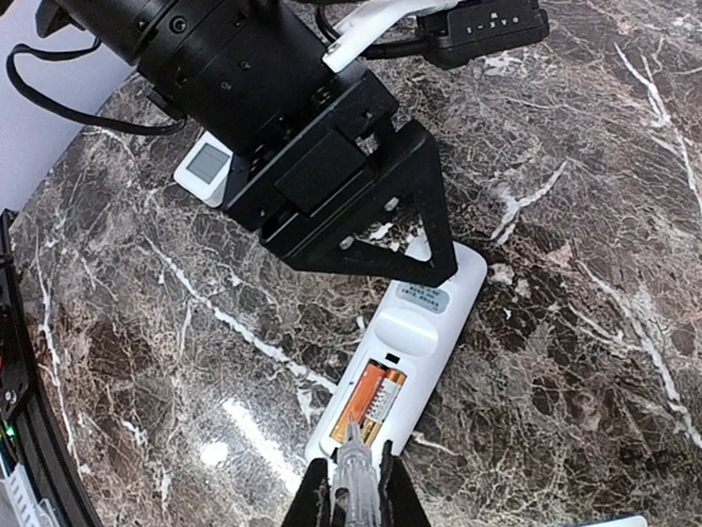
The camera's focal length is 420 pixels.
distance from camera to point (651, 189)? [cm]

20.3

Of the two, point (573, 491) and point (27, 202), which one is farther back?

point (27, 202)

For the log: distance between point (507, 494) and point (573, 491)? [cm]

3.4

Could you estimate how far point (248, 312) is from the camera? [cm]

26.3

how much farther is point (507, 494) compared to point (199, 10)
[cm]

6.7

